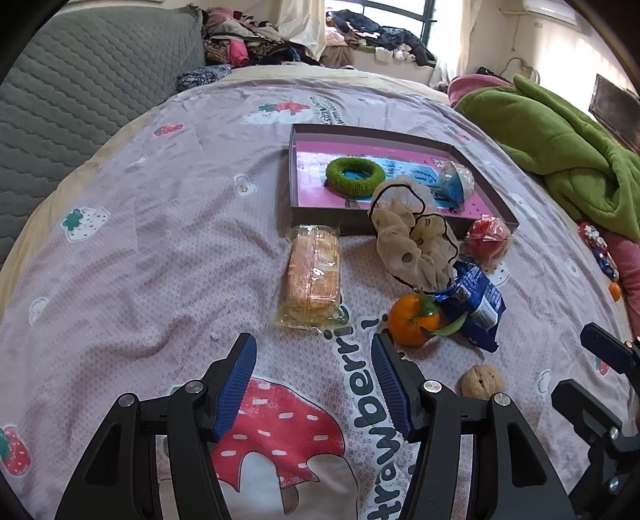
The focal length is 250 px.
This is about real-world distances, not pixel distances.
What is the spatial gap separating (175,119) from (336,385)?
0.622m

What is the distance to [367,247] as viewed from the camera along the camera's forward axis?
0.757 ft

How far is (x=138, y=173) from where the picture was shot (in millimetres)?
285

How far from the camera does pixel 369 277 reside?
21.0 centimetres

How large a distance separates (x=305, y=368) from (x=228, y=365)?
8.0 cm

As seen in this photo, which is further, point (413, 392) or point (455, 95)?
point (455, 95)

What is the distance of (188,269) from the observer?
0.624ft

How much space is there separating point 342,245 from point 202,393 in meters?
0.188

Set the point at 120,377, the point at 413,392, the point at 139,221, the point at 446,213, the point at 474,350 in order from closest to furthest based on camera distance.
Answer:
1. the point at 413,392
2. the point at 120,377
3. the point at 474,350
4. the point at 139,221
5. the point at 446,213

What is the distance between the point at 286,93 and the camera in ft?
1.784

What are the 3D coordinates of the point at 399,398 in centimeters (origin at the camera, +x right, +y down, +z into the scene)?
(2.9, 4.3, 7.5)

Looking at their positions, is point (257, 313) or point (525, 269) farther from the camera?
point (525, 269)

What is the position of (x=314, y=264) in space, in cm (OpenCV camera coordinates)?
(-0.1, -0.8, 18.8)

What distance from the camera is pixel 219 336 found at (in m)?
0.160

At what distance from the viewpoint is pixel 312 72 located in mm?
958

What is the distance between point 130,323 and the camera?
152 millimetres

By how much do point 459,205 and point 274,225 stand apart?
24.1cm
